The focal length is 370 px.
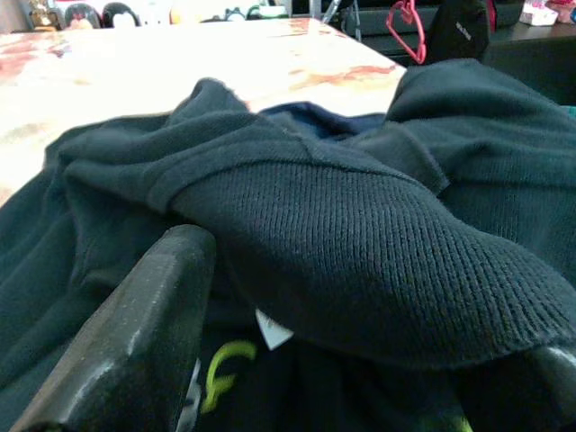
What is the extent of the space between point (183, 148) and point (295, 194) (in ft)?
0.168

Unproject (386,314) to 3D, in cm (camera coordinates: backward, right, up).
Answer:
(-6.7, 1.8, -1.8)

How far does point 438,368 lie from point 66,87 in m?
0.467

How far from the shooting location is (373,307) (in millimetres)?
69

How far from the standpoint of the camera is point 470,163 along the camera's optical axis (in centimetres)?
11.3

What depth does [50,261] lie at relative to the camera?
5.94 inches

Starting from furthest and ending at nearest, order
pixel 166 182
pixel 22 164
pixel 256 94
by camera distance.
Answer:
pixel 256 94, pixel 22 164, pixel 166 182

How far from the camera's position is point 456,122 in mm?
147

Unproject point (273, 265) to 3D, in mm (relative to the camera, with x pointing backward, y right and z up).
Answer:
(-86, -4, -11)

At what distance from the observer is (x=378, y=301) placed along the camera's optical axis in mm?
68

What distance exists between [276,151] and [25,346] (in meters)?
0.113

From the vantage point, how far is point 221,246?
96 millimetres

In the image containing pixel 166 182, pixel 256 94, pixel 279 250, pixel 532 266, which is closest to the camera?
pixel 532 266

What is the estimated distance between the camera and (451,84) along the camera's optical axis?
17.0 cm

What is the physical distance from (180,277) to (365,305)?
0.121 feet

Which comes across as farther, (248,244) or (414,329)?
(248,244)

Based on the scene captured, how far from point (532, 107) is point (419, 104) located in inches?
1.95

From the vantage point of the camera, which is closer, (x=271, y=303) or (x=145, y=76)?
(x=271, y=303)

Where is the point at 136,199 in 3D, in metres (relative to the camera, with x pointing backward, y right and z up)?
(-0.123, -0.052, 0.006)

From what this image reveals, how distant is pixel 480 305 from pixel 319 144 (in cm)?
6.1

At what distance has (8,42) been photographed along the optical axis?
54.5 centimetres

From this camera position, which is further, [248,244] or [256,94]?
[256,94]

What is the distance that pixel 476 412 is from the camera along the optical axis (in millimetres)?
66
